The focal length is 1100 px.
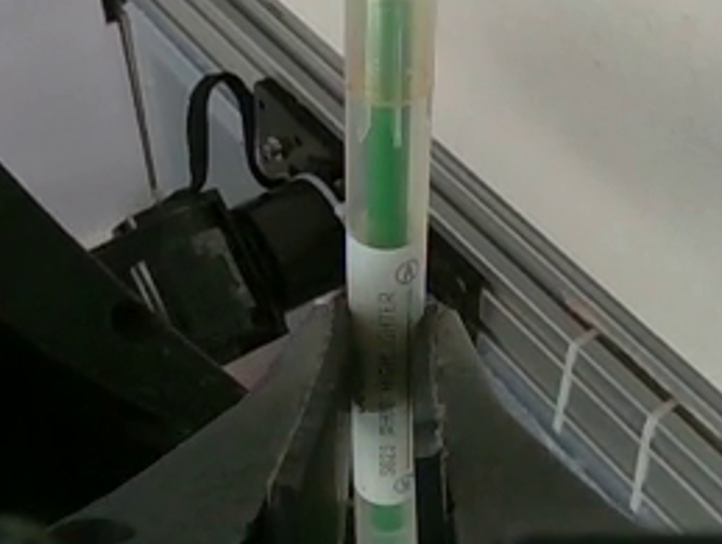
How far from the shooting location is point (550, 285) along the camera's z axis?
18.73 inches

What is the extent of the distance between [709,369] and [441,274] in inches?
6.78

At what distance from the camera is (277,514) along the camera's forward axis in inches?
3.24

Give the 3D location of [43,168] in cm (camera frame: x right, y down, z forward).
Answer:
(-24.3, -8.0, 85.2)

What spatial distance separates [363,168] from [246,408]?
34 millimetres

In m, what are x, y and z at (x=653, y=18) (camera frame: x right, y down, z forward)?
(0.094, -0.081, 0.341)

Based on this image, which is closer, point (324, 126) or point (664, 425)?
point (664, 425)

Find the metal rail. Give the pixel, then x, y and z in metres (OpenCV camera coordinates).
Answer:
[603,361], at (0.104, 0.038, 0.463)

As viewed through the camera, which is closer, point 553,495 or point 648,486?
point 553,495

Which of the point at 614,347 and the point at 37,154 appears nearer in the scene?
the point at 614,347

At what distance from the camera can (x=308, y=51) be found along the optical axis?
58.8cm

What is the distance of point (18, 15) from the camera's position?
2.517 ft

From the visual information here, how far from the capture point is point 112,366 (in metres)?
0.181

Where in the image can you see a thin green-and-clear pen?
[386,51]

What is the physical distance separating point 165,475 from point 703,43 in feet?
0.915

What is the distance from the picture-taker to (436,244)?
53.4cm

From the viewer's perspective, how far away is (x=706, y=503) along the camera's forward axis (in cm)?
43.7

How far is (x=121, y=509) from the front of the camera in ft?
0.271

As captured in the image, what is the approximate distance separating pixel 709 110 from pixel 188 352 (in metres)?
0.213
